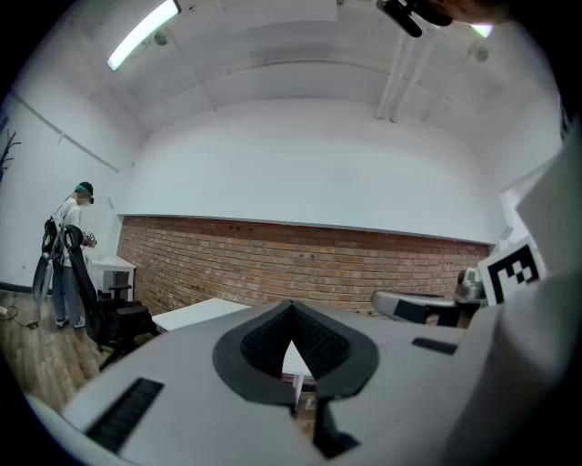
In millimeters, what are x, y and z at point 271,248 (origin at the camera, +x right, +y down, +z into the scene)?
(-156, 119, 1094)

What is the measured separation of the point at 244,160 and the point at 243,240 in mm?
733

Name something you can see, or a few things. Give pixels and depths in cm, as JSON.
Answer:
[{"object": "table", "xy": [196, 315], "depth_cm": 66.1}]

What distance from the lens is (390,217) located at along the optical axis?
91.6 centimetres

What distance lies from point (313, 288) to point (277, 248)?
16.35 inches

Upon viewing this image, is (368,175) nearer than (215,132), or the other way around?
(368,175)

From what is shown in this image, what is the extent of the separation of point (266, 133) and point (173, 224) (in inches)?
55.08

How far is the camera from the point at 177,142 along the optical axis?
1387mm

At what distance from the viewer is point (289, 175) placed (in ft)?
3.482

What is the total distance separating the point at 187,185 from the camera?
1164 millimetres

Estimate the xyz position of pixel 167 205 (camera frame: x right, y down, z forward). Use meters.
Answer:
(-1.293, -0.295, 1.147)

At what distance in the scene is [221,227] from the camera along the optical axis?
3.863ft

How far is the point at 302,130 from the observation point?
117.0 centimetres

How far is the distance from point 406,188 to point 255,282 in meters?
1.506

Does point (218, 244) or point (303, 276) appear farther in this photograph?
point (218, 244)

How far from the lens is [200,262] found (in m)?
1.121

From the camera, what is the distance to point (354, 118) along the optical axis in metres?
1.175
